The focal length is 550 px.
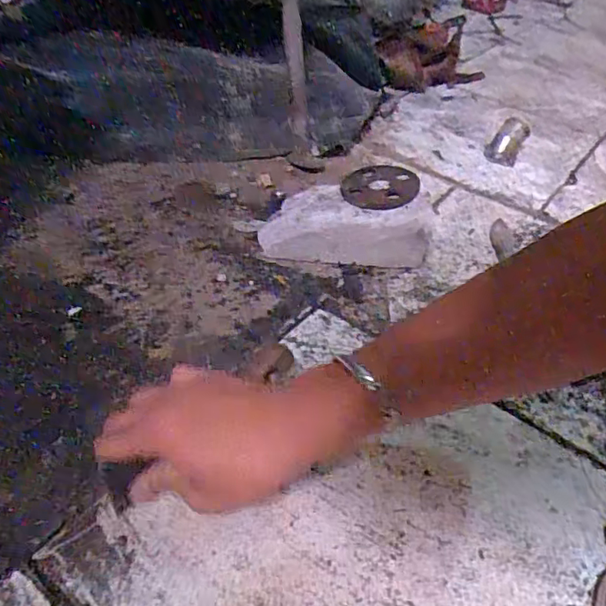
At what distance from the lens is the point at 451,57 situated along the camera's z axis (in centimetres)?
100.7

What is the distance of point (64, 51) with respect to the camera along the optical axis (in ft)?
1.979

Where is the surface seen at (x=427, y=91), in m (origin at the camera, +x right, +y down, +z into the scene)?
(0.216, -0.369, 0.960)

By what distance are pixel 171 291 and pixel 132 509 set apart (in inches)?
8.27

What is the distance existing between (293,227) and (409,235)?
0.115m

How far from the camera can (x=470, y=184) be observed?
72.8 centimetres

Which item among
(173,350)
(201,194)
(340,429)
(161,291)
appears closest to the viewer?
(340,429)

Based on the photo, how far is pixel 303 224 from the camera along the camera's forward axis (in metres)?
0.538

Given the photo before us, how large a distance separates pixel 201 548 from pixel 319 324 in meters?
0.222

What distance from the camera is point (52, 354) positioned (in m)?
0.438

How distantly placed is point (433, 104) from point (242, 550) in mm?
805

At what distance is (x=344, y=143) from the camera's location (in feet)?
2.391

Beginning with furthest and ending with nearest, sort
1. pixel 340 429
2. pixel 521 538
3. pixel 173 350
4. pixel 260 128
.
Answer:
1. pixel 260 128
2. pixel 173 350
3. pixel 521 538
4. pixel 340 429

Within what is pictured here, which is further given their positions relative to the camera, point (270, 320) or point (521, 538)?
point (270, 320)

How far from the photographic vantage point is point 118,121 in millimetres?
650

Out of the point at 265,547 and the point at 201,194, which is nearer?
the point at 265,547

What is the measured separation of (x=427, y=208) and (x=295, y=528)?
32.9cm

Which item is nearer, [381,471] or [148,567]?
[148,567]

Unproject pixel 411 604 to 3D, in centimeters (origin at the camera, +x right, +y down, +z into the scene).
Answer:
(6.6, 18.2, 33.2)

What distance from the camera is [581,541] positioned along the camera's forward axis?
1.223ft

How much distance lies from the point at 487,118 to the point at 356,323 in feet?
1.843

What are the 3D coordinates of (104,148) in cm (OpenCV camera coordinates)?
(-23.2, -18.0, 64.5)

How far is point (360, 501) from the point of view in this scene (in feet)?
1.237
